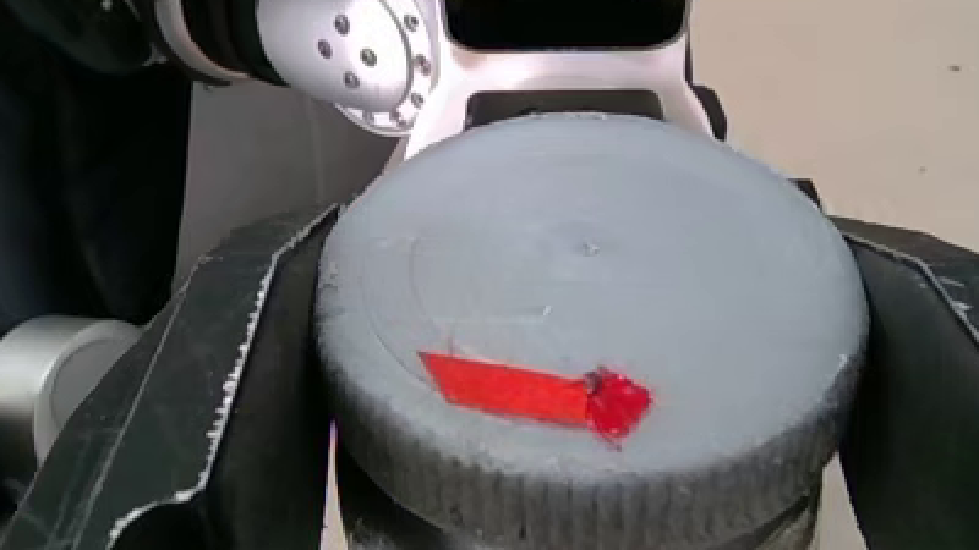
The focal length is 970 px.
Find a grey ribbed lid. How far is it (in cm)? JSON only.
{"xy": [566, 245], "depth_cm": 8.8}
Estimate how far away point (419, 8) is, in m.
0.262
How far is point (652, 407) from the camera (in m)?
0.073
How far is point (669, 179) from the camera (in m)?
0.097
